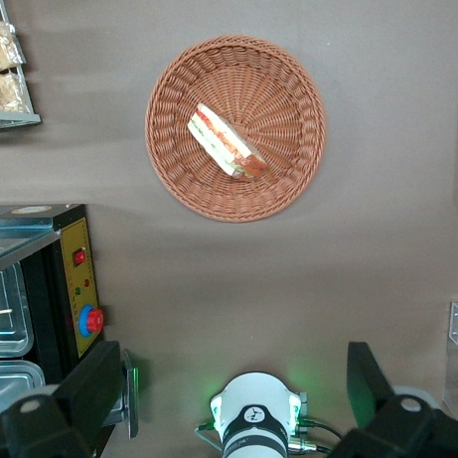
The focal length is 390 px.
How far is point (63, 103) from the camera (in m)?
0.663
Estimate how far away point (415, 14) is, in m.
0.632
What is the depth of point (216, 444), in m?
0.831
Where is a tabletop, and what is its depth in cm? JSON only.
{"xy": [382, 269], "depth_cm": 74.2}
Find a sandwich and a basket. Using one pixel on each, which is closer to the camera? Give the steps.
Sandwich: pixel (228, 141), depth ≈ 58.0 cm
Basket: pixel (183, 91), depth ≈ 64.2 cm
Comparison: 58.0 < 64.2
Answer: sandwich
